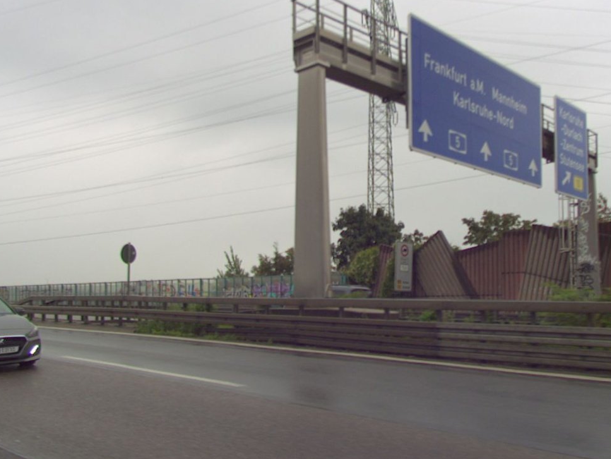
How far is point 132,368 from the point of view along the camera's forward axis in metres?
11.3

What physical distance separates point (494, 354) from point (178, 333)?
10.4 metres

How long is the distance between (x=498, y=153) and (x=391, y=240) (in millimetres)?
24065

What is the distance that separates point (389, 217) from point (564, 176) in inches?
894

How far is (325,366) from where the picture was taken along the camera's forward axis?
11.2m

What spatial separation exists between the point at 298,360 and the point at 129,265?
14002 millimetres

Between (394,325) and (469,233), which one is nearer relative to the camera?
(394,325)

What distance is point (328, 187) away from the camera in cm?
1681

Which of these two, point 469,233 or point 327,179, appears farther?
point 469,233

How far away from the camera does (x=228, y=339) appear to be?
16731 mm

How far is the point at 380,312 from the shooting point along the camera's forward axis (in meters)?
15.1

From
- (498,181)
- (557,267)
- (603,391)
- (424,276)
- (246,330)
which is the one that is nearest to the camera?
(603,391)

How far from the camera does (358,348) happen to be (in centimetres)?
1337

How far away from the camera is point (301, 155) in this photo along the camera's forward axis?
17.3 meters

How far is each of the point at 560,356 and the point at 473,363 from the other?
1.70 m

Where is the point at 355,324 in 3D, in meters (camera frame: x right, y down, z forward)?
(1.10, 2.01, 13.56)

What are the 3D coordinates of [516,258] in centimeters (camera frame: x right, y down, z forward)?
(1176, 153, 3448)

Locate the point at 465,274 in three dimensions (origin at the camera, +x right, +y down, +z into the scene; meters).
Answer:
(9.53, 2.59, 36.85)

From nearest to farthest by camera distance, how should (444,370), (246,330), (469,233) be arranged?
1. (444,370)
2. (246,330)
3. (469,233)

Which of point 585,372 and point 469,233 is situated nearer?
point 585,372

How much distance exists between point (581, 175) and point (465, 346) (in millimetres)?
19924

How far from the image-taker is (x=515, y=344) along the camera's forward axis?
11.8m

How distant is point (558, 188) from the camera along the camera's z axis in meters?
26.6
